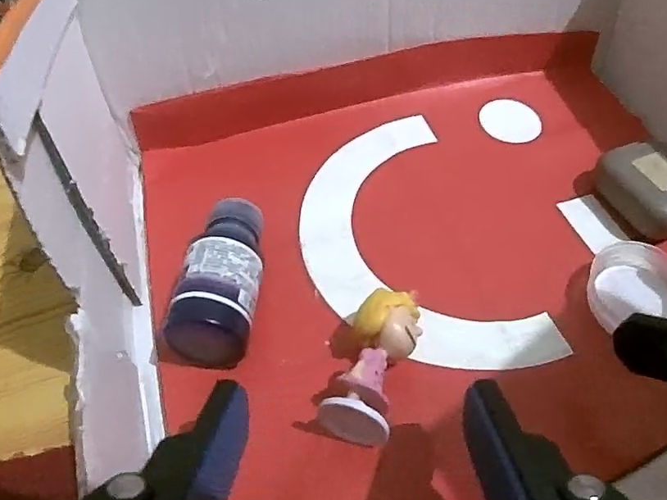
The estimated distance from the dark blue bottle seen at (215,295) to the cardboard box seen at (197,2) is 4.9 inches.
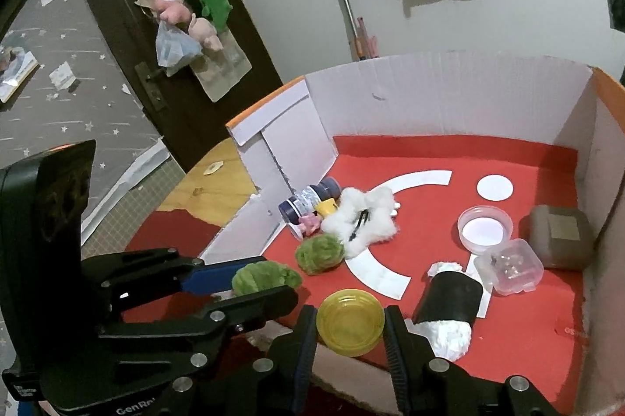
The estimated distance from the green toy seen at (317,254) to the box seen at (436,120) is 6.5 inches.
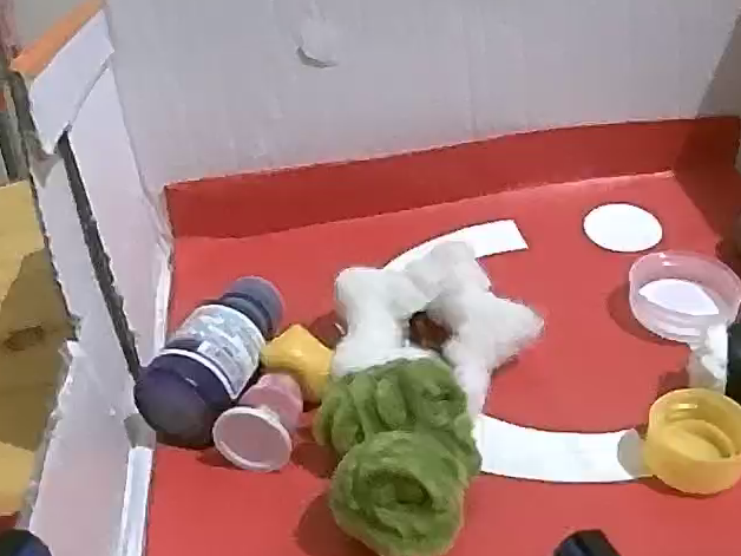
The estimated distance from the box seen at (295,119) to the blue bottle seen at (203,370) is 4.9 inches.
